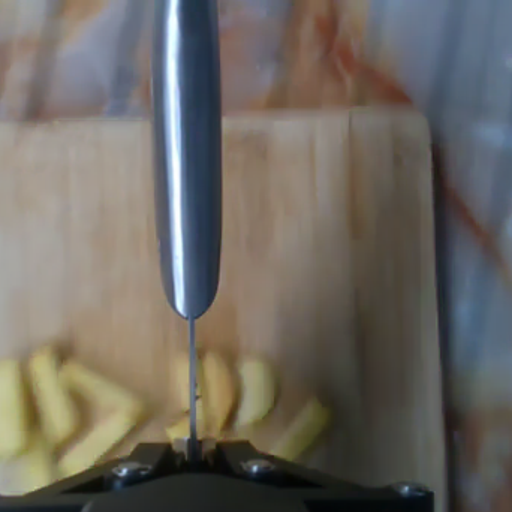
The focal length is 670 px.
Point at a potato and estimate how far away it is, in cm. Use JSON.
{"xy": [57, 410], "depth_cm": 31.6}
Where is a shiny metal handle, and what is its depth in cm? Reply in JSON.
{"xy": [187, 102], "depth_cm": 14.4}
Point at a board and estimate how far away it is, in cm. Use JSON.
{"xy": [324, 306], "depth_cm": 32.6}
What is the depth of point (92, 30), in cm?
34.8
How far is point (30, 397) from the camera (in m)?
0.319
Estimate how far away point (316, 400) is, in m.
0.324
